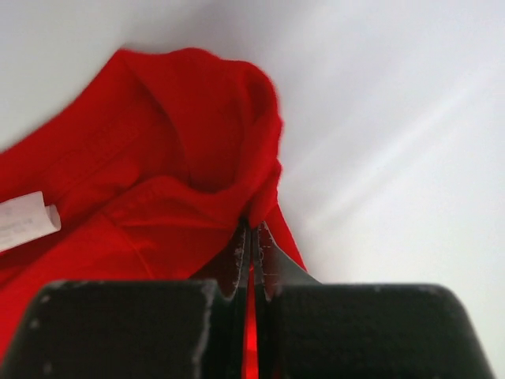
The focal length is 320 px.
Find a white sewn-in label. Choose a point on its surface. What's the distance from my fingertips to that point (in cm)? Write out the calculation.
Where the fingertips would meet: at (251, 225), depth ~ 14.9 cm
White sewn-in label: at (24, 221), depth ~ 13.5 cm
Ahead = object depth - fingertip depth = 13.5 - 14.9 = -1.4 cm
Right of the fingertips ~ -9.8 cm
Down from the fingertips ~ -0.3 cm
Distance = sqrt(ahead**2 + right**2 + down**2) = sqrt((-1.4)**2 + (-9.8)**2 + (-0.3)**2) = 9.9 cm
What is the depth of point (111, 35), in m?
0.122
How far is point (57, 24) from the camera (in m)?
0.116
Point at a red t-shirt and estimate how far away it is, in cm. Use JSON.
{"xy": [158, 158], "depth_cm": 14.4}
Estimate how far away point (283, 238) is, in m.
0.172
